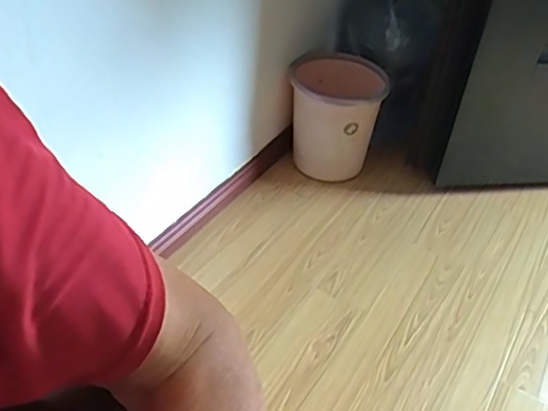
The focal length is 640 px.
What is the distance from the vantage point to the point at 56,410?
1.169ft

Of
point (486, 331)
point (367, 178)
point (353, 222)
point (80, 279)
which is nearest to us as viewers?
point (80, 279)

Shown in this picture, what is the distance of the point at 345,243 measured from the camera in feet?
4.96

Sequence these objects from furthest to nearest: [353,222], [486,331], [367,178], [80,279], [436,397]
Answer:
[367,178]
[353,222]
[486,331]
[436,397]
[80,279]

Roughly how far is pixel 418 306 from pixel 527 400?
29.4 cm

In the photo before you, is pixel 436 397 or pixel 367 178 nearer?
pixel 436 397

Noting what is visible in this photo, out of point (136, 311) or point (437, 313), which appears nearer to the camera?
point (136, 311)

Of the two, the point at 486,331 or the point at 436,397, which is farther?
the point at 486,331

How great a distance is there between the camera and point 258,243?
5.417 feet

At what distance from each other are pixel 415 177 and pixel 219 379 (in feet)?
4.87

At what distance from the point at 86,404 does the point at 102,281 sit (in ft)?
0.36

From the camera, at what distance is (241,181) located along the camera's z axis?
5.922ft

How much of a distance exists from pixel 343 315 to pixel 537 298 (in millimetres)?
461

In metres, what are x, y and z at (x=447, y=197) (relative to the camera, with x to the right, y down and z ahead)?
(0.467, -0.021, 1.700)

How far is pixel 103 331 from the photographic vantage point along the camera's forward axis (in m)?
0.28

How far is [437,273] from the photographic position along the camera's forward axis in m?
1.46

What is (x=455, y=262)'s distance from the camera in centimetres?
149.8

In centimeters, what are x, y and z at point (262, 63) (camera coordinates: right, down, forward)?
(-2.9, -37.4, 168.7)

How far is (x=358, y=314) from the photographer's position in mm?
1377

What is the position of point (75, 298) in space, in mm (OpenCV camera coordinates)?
(-84, 39, 274)

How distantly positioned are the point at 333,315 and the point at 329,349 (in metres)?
0.10

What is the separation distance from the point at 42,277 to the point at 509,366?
118.3 centimetres

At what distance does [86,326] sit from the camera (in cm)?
27.9
